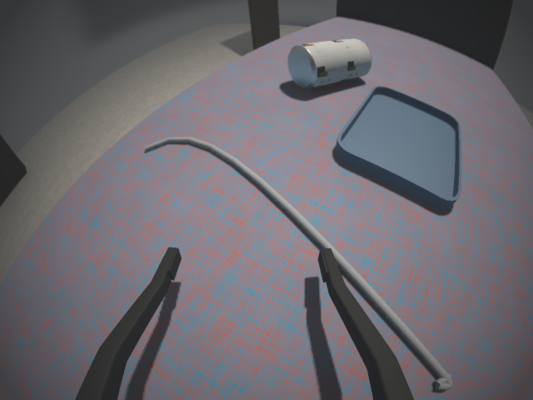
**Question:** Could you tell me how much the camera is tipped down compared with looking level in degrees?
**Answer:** 54 degrees.

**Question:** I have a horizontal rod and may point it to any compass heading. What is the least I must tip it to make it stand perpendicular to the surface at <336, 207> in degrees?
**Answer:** 90 degrees.

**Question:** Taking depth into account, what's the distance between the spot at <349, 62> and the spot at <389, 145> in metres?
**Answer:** 0.145 m.

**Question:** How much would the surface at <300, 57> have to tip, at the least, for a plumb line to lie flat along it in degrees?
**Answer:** 0 degrees.

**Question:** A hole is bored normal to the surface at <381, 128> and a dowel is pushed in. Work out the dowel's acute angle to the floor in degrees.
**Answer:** 90 degrees.

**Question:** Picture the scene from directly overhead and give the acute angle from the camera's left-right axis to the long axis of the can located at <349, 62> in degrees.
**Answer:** 29 degrees.

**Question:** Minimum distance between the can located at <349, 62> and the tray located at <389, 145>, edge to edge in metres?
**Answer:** 0.037 m.

